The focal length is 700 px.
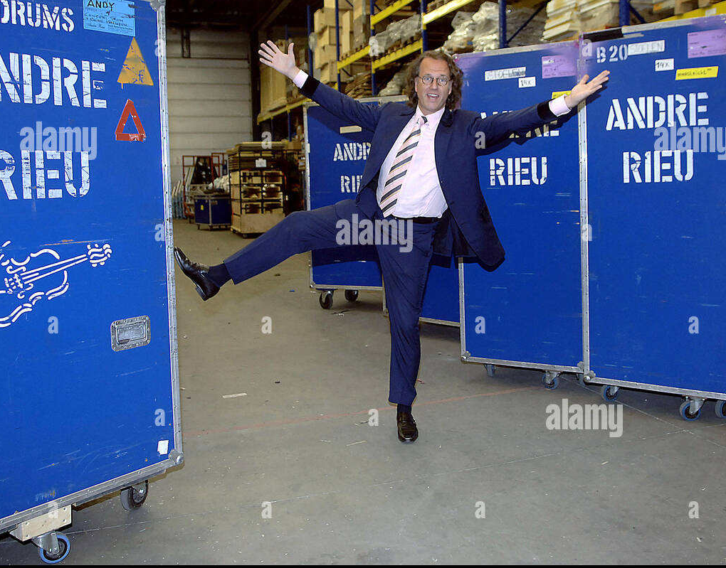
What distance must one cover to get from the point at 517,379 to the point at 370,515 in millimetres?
2303

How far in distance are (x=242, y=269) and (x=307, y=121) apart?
4.33 metres

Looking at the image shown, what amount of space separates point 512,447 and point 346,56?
10.8 meters

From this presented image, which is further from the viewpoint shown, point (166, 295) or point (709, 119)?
point (709, 119)

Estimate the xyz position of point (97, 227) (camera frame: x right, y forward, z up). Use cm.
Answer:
(-101, 270, 22)

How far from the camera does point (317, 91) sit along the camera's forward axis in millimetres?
3724

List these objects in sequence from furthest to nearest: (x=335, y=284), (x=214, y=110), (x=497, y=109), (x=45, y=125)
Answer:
1. (x=214, y=110)
2. (x=335, y=284)
3. (x=497, y=109)
4. (x=45, y=125)

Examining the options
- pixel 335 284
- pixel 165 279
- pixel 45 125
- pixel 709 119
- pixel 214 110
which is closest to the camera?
pixel 45 125

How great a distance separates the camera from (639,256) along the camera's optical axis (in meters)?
4.19

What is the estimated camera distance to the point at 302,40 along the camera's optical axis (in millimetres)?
17676

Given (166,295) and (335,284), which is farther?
(335,284)

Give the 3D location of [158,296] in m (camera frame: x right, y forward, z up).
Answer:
(-0.86, 2.96, -0.05)

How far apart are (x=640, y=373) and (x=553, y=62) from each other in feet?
6.60

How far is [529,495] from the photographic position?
3.17 metres

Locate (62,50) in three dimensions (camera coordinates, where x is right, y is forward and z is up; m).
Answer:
(-1.09, 2.54, 0.84)

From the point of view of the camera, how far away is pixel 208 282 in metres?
3.63

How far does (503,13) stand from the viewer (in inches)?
301

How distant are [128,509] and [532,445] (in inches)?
80.3

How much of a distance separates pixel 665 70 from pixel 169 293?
9.80 ft

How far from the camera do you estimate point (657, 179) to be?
407cm

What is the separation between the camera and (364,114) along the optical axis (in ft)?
12.7

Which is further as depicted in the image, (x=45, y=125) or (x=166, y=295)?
(x=166, y=295)

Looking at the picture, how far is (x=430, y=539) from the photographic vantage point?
2.79m
